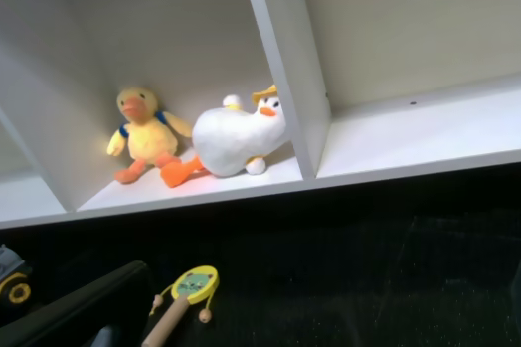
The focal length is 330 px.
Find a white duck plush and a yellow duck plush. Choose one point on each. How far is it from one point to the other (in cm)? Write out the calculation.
White duck plush: at (237, 137), depth ≈ 34.3 cm
Yellow duck plush: at (146, 132), depth ≈ 45.0 cm
Difference in the image plane ≈ 15.0 cm
Depth difference = 45.0 - 34.3 = 10.7 cm
Straight-line distance = sqrt(difference in the image plane^2 + depth difference^2) = sqrt(15.0^2 + 10.7^2) = 18.4 cm
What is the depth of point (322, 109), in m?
0.413
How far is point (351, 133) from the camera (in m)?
0.393
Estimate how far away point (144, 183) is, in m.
0.427
